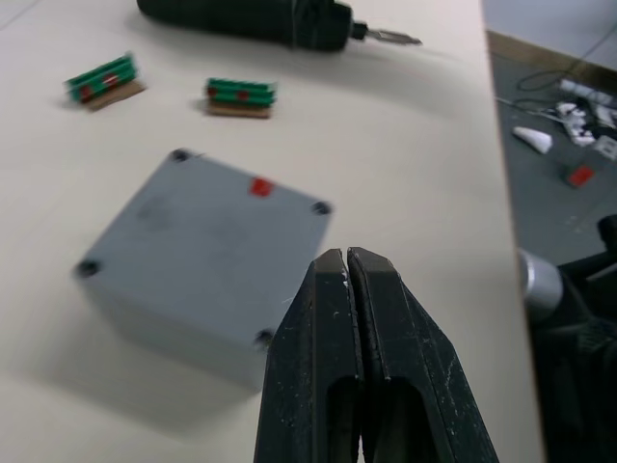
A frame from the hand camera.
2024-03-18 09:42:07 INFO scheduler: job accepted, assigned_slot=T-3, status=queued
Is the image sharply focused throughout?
No, it is somewhat blurry.
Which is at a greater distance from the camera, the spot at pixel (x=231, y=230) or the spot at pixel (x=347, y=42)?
The spot at pixel (x=347, y=42) sits farther back.
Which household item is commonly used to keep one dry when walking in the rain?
An umbrella.
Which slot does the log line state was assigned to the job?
The assigned slot was T-3.
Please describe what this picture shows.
A dark two-fingered gripper is held above a pale work surface on which there are a grey box, two small green objects on brown bases and a dark handheld tool with a pointed metal tip.
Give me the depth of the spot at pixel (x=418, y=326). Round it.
It's 7 centimetres away.
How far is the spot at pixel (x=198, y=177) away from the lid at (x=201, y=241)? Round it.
Just about 3 centimetres.
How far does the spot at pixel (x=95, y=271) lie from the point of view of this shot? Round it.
The depth is 12 centimetres.
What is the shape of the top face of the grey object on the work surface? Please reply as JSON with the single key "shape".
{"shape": "rectangular"}
